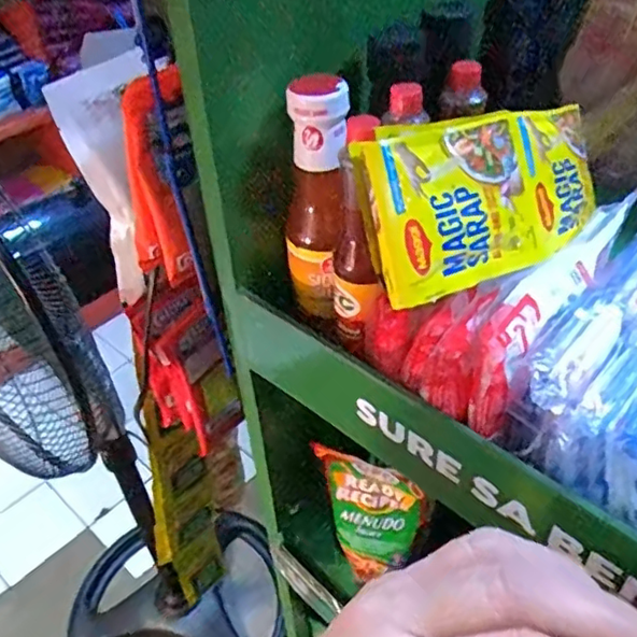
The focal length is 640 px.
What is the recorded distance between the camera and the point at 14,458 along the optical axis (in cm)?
69.0

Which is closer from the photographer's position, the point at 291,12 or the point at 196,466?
the point at 291,12

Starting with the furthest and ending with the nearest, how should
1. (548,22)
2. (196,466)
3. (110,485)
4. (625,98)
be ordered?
(110,485), (196,466), (625,98), (548,22)

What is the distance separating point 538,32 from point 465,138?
19.3 cm

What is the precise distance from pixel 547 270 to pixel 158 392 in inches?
12.85

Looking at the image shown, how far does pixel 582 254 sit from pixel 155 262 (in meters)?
0.246

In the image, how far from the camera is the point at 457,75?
0.336 meters

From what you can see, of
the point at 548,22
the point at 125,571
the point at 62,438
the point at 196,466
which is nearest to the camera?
the point at 548,22

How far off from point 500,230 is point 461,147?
0.040 metres

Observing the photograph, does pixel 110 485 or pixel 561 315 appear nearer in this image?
pixel 561 315

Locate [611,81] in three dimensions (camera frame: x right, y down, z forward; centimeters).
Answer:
(23.0, -18.6, 50.4)

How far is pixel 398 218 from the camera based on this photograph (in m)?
0.265

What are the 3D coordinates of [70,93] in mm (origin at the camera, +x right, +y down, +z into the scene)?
(-129, -117, 334)

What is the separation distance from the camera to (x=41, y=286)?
2.516ft

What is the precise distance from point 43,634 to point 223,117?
141.7cm

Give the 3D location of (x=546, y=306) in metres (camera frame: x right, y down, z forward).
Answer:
(0.106, -0.006, 0.299)

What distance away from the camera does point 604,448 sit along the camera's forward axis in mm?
257

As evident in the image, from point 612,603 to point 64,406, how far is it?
66.8cm

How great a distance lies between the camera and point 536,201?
300 millimetres

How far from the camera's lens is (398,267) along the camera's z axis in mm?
269

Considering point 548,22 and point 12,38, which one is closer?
point 548,22

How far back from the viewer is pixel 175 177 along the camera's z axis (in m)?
0.359

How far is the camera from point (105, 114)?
14.13 inches
